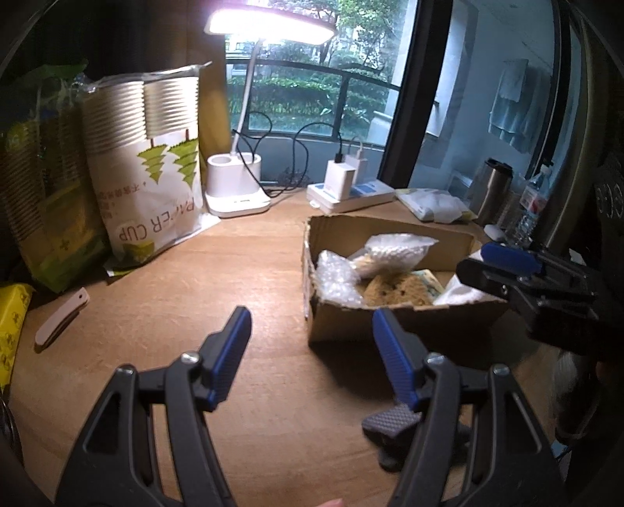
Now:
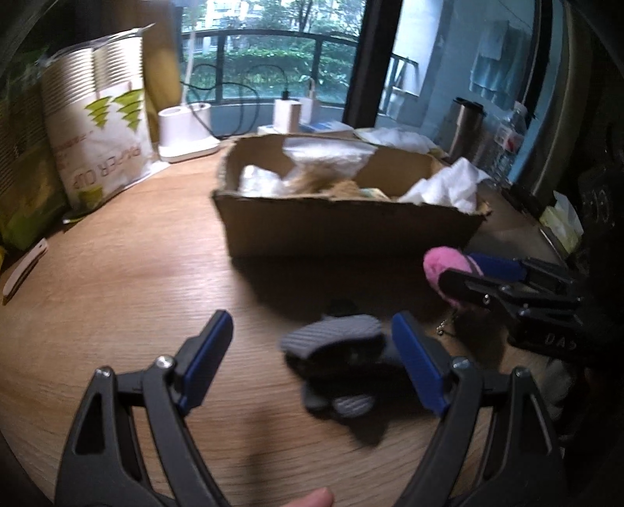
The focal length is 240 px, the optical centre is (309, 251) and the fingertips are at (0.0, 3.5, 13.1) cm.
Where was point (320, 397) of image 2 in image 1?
[394, 458]
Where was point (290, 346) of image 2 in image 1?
[380, 427]
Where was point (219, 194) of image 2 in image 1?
[320, 301]
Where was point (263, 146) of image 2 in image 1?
[333, 228]
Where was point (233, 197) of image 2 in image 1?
[335, 306]
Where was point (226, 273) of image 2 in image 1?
[305, 358]
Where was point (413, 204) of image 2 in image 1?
[469, 304]
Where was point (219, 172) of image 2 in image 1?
[306, 264]
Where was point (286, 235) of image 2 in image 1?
[366, 330]
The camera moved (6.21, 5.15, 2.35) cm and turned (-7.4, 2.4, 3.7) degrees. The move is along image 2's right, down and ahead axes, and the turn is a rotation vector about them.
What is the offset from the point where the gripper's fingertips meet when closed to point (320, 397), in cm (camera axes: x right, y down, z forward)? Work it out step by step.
In image 1: (394, 458)
Lens distortion: too large to triangulate
Depth ≈ 12.4 cm
Right of the camera ≈ 0.7 cm
Down from the camera ≈ 8.7 cm
Offset = (right, down, depth) - fingertips = (0.7, 8.7, 12.4) - (0.0, 3.5, 13.1) = (0.7, 5.2, -0.7) cm
Would closing now pinch that exact spot? no
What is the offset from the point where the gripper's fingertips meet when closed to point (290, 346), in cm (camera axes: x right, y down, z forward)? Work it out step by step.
In image 1: (380, 427)
Lens distortion: too large to triangulate
Depth ≈ 12.5 cm
Right of the camera ≈ -1.0 cm
Down from the camera ≈ 5.3 cm
Offset = (right, down, depth) - fingertips = (-1.0, 5.3, 12.5) - (0.0, 3.5, 13.1) = (-1.0, 1.8, -0.6) cm
Would closing now pinch that exact spot? maybe
